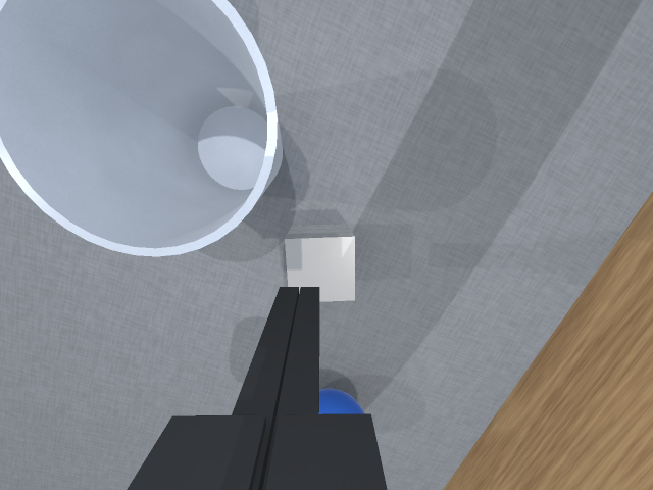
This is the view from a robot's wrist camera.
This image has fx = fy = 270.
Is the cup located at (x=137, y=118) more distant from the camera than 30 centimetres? No
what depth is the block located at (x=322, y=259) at 16.9 centimetres
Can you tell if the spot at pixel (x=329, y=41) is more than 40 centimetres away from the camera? No
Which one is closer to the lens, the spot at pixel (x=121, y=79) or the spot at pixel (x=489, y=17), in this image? The spot at pixel (x=121, y=79)
